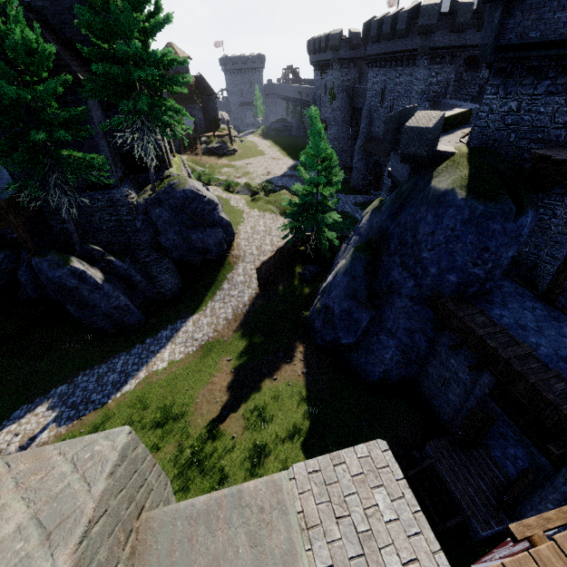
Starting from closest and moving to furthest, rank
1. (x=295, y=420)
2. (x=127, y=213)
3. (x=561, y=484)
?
(x=561, y=484)
(x=295, y=420)
(x=127, y=213)

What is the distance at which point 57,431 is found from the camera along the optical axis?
14.7 m

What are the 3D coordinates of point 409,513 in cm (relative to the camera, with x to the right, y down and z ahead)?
(104, 189, 241)

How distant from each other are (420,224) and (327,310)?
22.6 feet

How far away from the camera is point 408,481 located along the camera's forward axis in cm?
1185

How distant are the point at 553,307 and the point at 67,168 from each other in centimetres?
2429

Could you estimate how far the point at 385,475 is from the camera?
8.63 ft

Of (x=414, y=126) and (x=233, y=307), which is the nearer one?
(x=414, y=126)

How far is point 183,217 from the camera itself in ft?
62.9

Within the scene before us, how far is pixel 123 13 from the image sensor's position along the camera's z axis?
12.0m

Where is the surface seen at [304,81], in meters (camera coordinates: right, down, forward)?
(5.26, -51.09, 72.80)

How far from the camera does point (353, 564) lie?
2.18 m

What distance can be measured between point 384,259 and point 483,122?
7071 mm

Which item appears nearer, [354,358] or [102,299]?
[354,358]

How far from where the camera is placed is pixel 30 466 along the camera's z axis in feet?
7.54

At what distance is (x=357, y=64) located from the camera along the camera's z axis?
4125 cm

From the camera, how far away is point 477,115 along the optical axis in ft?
42.5

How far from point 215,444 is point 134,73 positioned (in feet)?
56.0

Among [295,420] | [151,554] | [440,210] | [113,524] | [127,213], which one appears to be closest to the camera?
[113,524]

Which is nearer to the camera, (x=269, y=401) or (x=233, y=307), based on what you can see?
(x=269, y=401)

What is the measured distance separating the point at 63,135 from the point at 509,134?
1979 cm

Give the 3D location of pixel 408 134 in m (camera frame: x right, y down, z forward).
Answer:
(6.10, -7.26, 14.05)

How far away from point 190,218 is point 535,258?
19.2m
